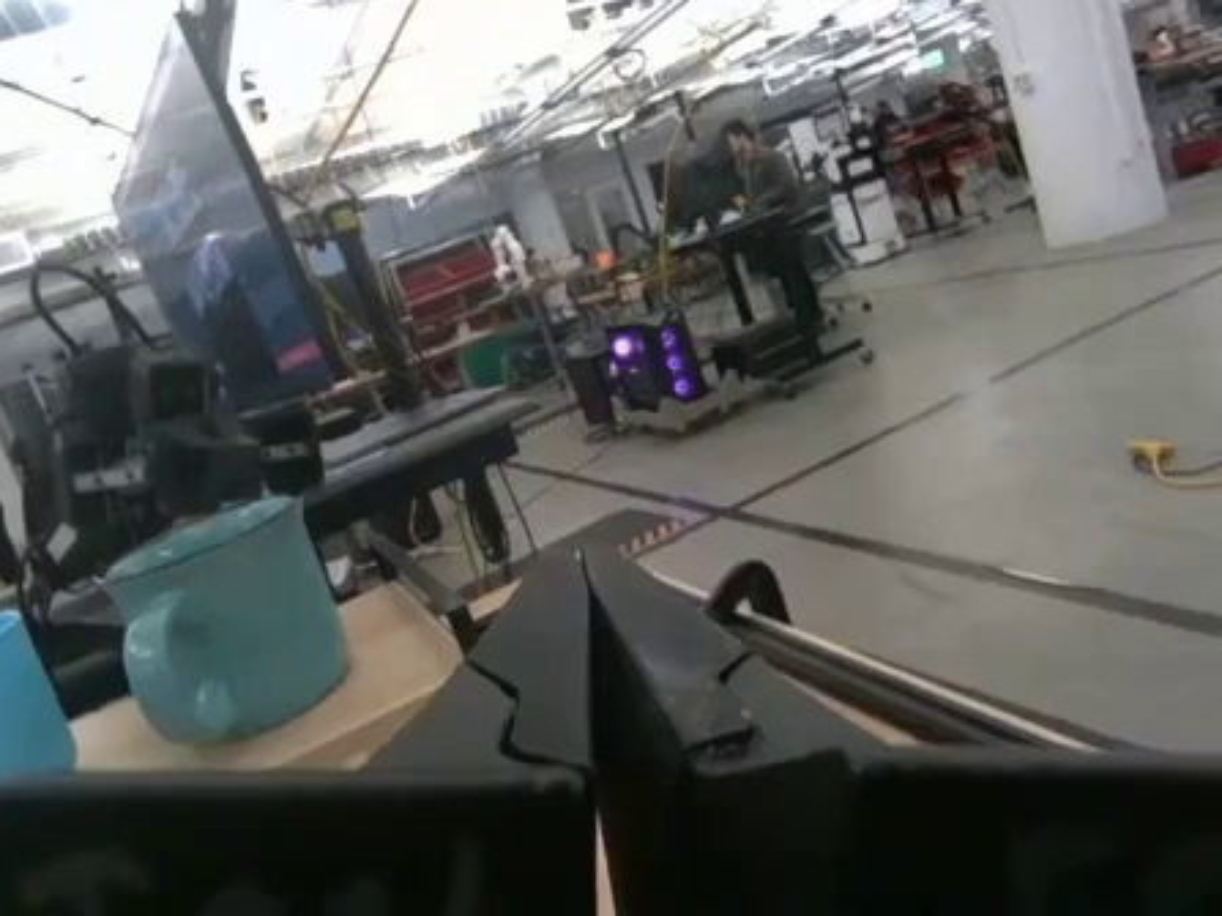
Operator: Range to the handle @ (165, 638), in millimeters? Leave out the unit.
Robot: 410
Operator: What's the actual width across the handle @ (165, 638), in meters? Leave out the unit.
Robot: 0.038
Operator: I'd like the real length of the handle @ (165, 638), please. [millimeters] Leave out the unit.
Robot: 66
